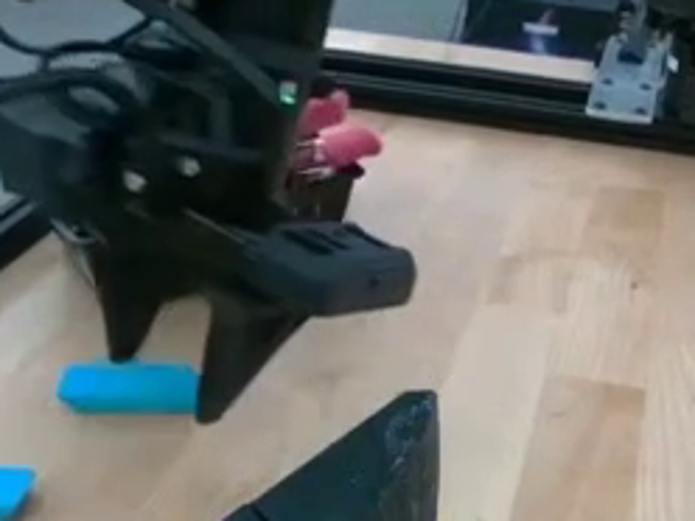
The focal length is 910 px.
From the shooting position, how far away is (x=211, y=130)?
1.083ft

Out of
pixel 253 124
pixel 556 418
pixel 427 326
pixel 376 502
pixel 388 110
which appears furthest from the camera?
pixel 388 110

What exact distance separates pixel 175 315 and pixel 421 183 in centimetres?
19.8

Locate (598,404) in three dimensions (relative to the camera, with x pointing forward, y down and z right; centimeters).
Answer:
(40.9, 6.7, 11.6)

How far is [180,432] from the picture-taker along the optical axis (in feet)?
1.335

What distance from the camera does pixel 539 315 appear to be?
471mm

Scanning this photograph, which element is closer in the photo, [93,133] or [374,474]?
[374,474]

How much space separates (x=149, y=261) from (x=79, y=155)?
110 millimetres

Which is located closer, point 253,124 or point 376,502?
point 376,502

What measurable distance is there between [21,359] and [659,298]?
0.323 m

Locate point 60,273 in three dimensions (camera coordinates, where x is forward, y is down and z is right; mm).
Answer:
(521, 7, -151)

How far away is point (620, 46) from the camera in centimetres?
71.6

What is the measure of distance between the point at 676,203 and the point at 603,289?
0.124m

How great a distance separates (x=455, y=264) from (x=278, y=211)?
192mm

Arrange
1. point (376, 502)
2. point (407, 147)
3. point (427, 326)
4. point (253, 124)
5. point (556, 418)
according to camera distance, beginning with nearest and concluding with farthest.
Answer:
1. point (376, 502)
2. point (253, 124)
3. point (556, 418)
4. point (427, 326)
5. point (407, 147)

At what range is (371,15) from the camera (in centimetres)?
337.4

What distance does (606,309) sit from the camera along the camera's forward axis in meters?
0.474

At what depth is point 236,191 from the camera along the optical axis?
33.8cm

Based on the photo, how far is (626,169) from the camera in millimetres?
620

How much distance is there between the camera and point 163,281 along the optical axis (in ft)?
1.355

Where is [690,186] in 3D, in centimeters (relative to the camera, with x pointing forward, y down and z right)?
(59.3, -5.1, 23.4)

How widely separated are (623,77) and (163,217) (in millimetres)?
472

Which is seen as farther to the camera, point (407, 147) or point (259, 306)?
point (407, 147)
